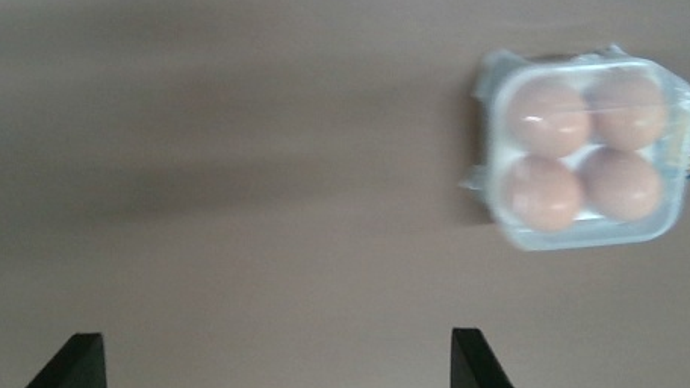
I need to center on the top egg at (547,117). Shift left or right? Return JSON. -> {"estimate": "right"}
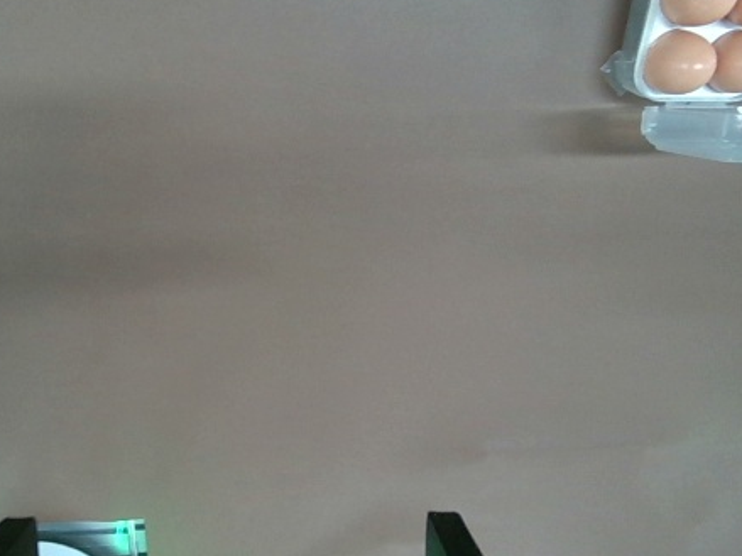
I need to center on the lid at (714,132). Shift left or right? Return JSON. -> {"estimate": "right"}
